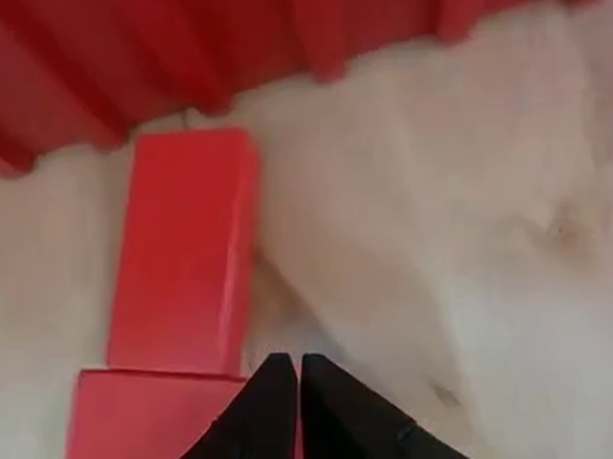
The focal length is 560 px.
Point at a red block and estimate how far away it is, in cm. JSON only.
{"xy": [185, 259], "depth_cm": 12.9}
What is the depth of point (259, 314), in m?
0.137
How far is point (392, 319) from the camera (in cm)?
12.8
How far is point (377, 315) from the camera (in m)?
0.129
